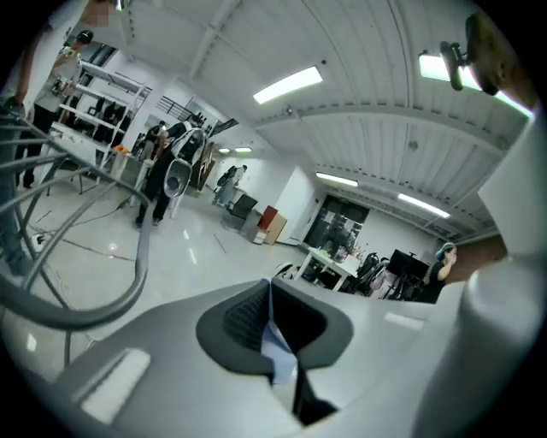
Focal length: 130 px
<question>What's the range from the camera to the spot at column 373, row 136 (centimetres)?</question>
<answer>168.3 cm from the camera.</answer>
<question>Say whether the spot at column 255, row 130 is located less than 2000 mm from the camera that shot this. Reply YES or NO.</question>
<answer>NO.</answer>
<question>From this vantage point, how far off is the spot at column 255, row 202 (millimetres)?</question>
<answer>Around 3269 mm.</answer>
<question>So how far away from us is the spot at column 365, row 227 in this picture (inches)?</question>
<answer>It's 158.2 in away.</answer>
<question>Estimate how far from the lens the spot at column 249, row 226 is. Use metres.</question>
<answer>That's 3.468 m.</answer>
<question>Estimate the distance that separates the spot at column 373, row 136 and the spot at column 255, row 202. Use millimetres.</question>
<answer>Best guess: 2875 mm.</answer>
